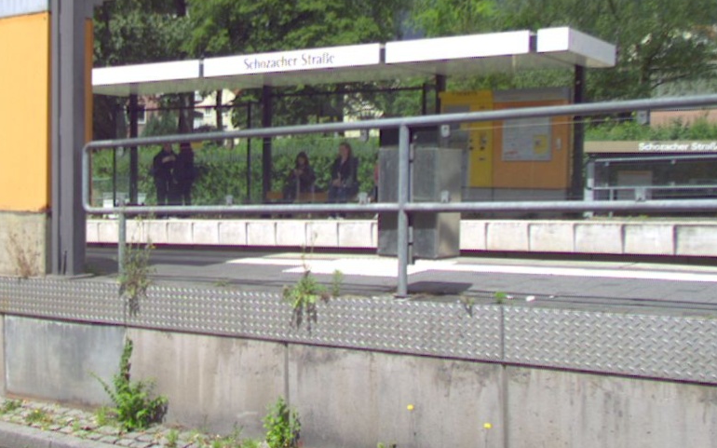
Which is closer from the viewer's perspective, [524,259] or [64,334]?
[64,334]

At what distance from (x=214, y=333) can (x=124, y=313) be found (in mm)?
675

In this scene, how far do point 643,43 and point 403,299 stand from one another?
1391 inches

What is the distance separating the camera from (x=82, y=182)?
6.04 m

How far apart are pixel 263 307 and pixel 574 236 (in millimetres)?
8879

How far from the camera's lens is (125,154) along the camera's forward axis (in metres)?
5.80

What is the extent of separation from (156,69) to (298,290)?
42.0 ft

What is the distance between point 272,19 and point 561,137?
21211 mm

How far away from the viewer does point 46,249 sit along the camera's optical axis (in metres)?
6.08

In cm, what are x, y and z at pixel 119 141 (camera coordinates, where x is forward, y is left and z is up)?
(580, 152, 52)

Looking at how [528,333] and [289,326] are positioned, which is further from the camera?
[289,326]

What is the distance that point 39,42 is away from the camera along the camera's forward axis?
236 inches

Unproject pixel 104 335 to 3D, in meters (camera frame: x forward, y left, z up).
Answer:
(5.73, 1.60, -0.70)

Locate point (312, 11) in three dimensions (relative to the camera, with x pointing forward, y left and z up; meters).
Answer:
(35.19, 1.77, 7.74)

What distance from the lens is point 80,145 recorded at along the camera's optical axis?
19.5 feet

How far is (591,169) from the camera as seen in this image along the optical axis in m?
15.6

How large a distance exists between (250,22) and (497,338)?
31900mm

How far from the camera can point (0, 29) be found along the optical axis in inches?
245

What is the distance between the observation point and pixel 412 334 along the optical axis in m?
4.67

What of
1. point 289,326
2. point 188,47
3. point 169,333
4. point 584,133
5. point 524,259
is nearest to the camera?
point 289,326

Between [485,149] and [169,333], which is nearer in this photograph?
[169,333]

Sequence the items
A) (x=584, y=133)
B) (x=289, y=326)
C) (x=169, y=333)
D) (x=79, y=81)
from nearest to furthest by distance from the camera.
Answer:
(x=289, y=326) → (x=169, y=333) → (x=79, y=81) → (x=584, y=133)

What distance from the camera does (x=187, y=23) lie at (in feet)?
118
